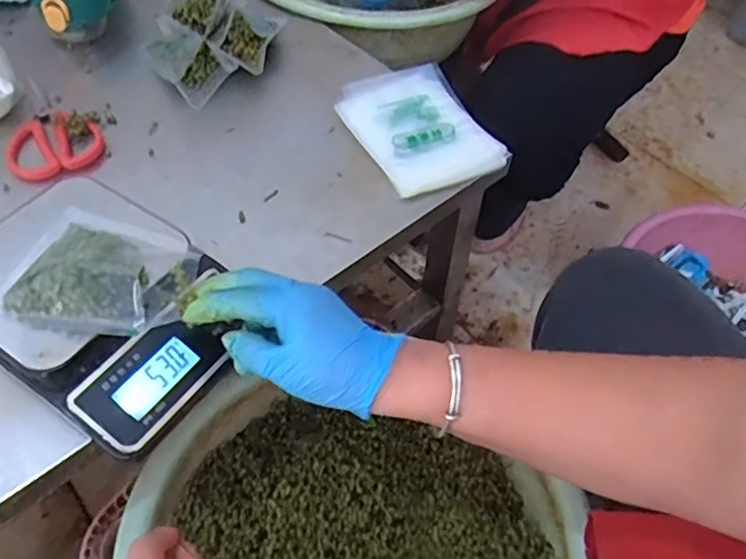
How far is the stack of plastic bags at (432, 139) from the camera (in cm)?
61.4
